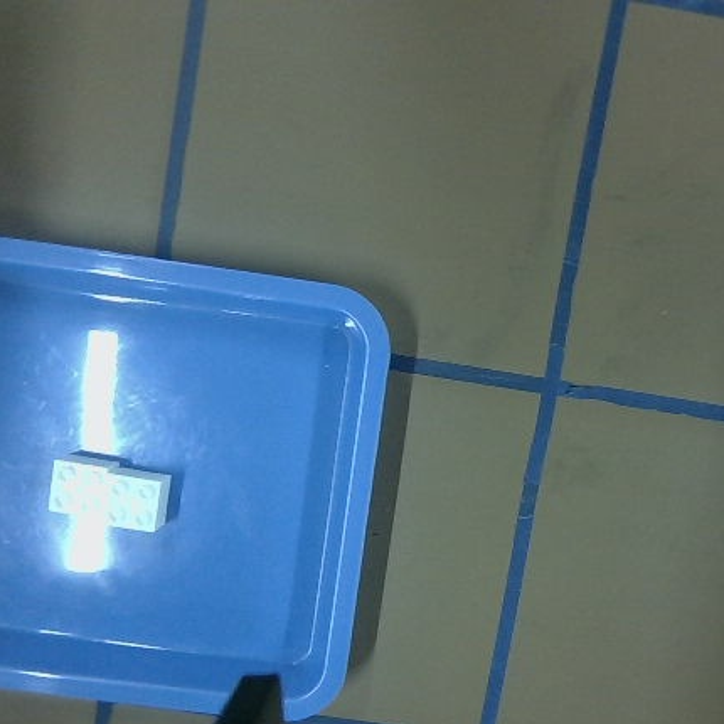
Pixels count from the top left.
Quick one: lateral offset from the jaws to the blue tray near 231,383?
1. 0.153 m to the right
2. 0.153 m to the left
2. 0.153 m to the left
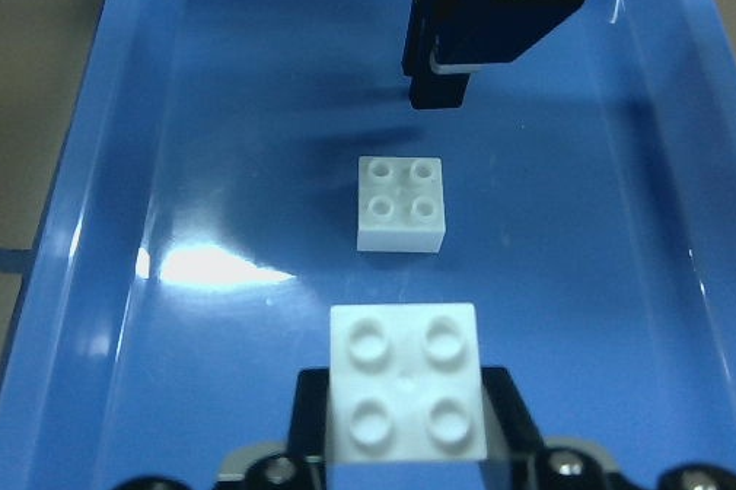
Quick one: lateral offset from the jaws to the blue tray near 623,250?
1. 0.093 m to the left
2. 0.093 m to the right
2. 0.093 m to the right
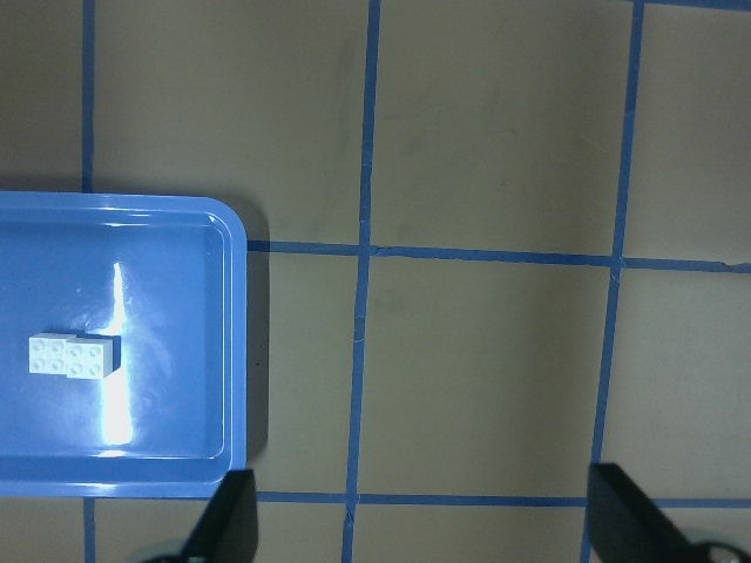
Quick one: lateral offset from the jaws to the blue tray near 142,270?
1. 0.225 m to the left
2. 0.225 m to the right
1. 0.225 m to the left
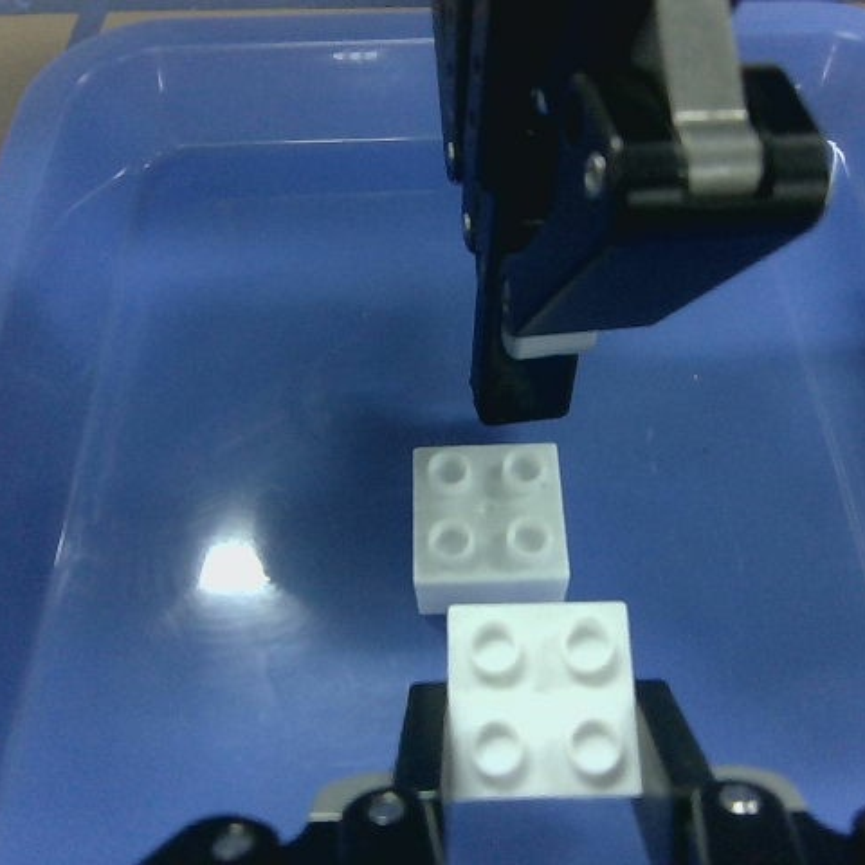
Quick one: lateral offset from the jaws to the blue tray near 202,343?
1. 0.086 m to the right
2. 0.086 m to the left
2. 0.086 m to the left
